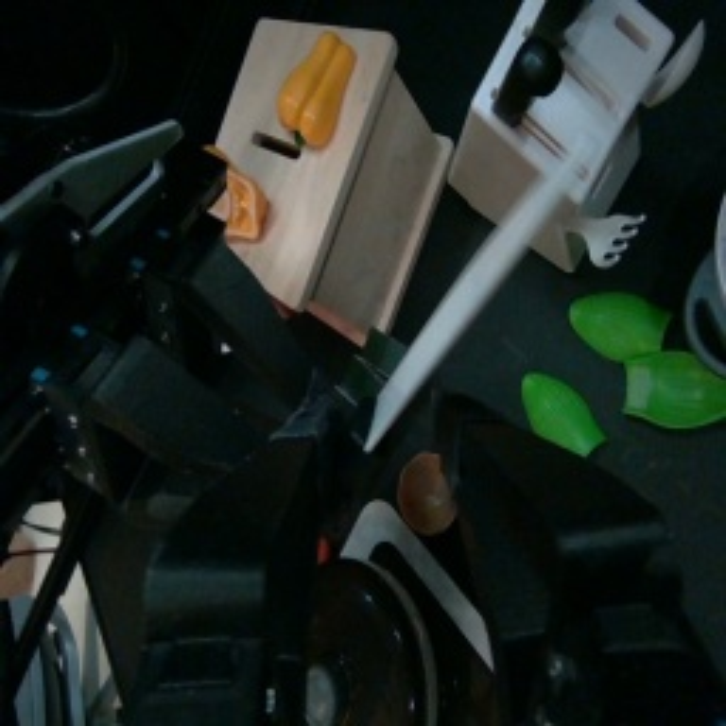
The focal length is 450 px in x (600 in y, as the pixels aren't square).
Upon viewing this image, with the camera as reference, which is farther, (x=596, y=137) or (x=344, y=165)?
(x=344, y=165)

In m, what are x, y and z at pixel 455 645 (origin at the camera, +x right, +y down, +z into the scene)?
(0.055, 0.130, 0.271)

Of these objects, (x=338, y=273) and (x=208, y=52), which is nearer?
(x=338, y=273)

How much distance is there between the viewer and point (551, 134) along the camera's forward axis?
205mm

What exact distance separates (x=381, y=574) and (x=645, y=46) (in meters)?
0.244

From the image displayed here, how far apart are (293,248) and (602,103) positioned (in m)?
0.177

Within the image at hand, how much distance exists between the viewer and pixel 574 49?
0.669ft

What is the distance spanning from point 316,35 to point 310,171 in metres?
0.076

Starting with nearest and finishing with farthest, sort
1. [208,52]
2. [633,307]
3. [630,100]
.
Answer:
[630,100] → [633,307] → [208,52]

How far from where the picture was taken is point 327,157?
0.917 feet

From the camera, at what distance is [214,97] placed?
1.776 feet

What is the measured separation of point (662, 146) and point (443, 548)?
9.43 inches

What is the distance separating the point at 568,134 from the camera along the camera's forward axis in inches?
8.02

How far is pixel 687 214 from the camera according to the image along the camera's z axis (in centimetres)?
26.6

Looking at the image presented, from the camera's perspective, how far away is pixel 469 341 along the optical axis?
325 millimetres

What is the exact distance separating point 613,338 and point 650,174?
0.085 metres

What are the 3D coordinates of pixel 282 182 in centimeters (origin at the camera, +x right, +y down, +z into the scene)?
(-5.6, -8.9, 29.7)

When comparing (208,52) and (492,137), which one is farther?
(208,52)

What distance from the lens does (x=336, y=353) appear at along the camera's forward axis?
39.2 cm

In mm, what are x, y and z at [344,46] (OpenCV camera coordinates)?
(-13, -148, 278)

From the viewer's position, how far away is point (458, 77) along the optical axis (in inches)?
14.34

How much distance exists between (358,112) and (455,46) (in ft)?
0.496

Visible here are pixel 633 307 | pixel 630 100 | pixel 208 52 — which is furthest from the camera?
pixel 208 52
